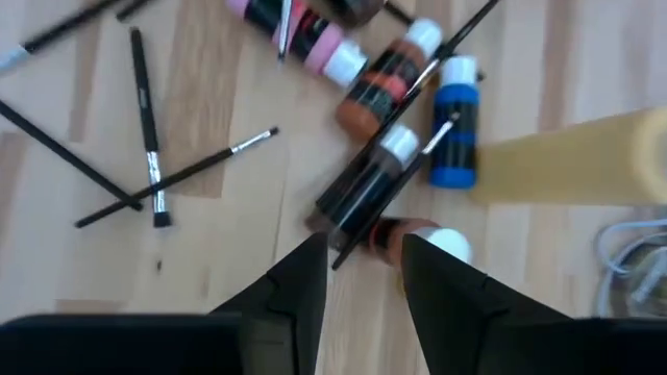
Q1. Which side of the frame should the arm head for if it wants to touch the brush at (149,129): right or left?
A1. left

Q2. Would a gripper starting at the left edge of the image have more or less risk of hitting the thin paintbrush at (227,152) than one at the right edge?
A2. more

